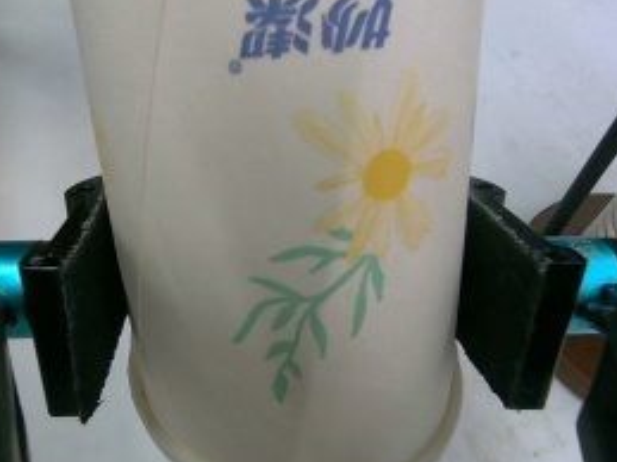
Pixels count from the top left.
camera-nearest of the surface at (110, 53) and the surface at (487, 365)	the surface at (110, 53)
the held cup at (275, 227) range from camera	71mm
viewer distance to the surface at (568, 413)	195mm
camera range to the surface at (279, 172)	69mm
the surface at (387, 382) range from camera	84mm
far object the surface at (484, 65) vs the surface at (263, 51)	the surface at (484, 65)
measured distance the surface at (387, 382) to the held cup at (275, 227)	32mm
